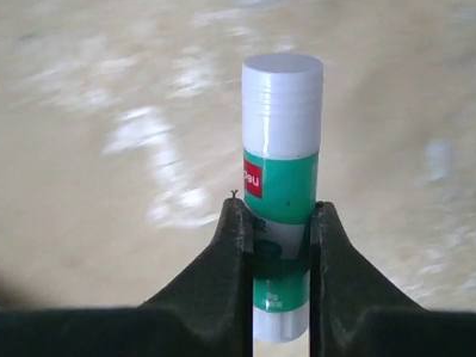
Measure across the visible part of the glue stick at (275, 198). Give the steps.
Physical size ~ 1.8 cm
Endpoints: (245, 198), (315, 198)
Size in pixels = 315 - 245 = 70 px
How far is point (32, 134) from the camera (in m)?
0.24
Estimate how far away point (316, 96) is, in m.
0.12
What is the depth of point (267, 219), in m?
0.13
